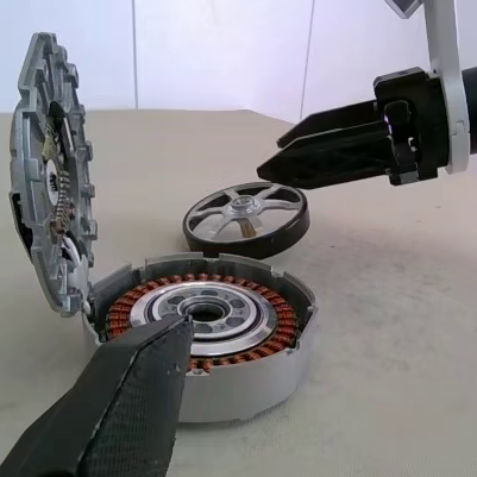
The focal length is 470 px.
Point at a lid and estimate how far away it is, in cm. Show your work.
Position in the image: (55, 250)
Edges: (43, 33), (58, 311)
Size in the image = √((58 − 43)² + (311 − 33)²) = 278 px
Actual size ≈ 8.3 cm
Depth = focal length × actual size / size in the image = 470 × 8.3 / 278 = 14.0 cm
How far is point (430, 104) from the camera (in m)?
0.241
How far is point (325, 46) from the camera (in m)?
0.862
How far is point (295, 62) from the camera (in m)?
0.849
